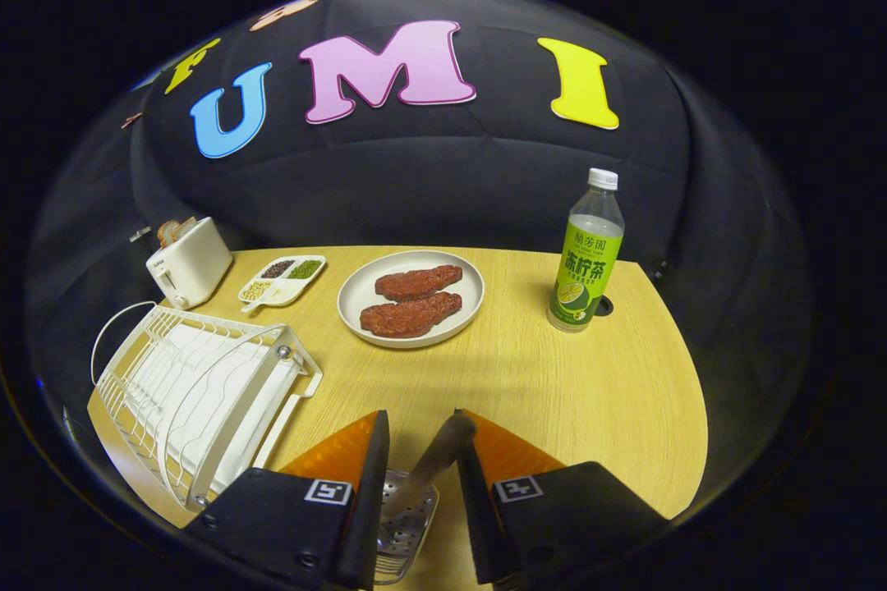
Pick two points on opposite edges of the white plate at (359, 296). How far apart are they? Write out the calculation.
True size: about 19.4 cm
Edges: (339, 312), (484, 286)
Size in the image = sqrt((484 - 339)^2 + (312 - 286)^2) = 147 px
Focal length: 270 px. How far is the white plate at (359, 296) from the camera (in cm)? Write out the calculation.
Depth = focal length * true size / size in the image = 270 * 19.4 / 147 = 35.6 cm
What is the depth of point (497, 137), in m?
0.389
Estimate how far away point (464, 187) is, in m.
0.473
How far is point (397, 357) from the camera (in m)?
0.295
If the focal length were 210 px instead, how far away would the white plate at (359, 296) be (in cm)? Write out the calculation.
Depth = focal length * true size / size in the image = 210 * 19.4 / 147 = 27.7 cm
